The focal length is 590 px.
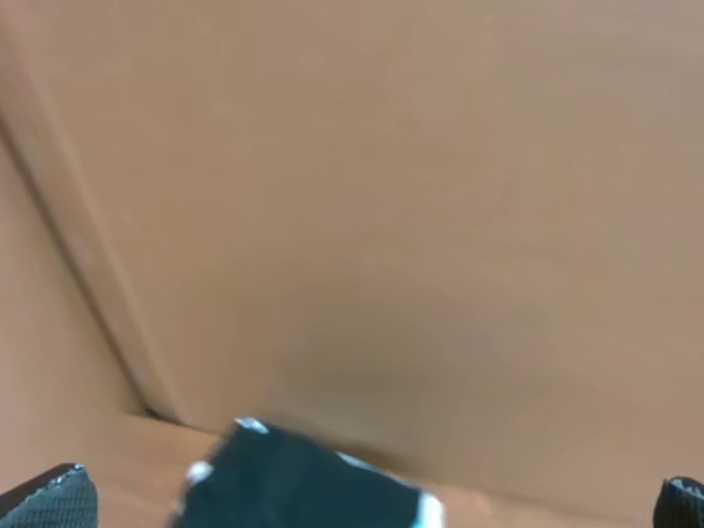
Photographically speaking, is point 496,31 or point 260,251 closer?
point 496,31

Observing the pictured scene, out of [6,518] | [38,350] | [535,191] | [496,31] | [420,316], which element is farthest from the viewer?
[38,350]

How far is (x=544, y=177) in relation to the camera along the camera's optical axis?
1.290 ft

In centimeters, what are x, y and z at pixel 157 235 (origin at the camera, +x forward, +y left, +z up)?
(54.6, 17.8, 2.6)

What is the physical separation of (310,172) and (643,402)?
357 millimetres

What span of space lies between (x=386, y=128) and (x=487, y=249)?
0.397 ft

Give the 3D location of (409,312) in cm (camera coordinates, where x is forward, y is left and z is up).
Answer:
(51.7, -5.2, -4.3)

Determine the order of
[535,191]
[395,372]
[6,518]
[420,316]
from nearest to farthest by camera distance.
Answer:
[6,518], [535,191], [420,316], [395,372]

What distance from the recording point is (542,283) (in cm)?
45.3

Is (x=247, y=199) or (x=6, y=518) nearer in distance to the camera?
(x=6, y=518)

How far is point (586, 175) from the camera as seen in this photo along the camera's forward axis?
38.3cm

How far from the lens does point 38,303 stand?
0.618 meters

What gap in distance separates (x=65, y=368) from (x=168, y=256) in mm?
226

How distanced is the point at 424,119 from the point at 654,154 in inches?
5.81

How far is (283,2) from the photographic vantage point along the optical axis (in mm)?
371

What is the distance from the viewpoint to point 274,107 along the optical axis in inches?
16.59

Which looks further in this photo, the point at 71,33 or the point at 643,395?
the point at 643,395

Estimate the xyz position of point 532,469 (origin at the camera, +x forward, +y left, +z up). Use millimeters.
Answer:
(628, -199, -227)

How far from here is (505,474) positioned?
2.126ft

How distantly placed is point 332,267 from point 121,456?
1.447 ft

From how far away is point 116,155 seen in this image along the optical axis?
49.8 centimetres

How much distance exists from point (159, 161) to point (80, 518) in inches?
16.94

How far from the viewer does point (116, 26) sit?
1.370 ft
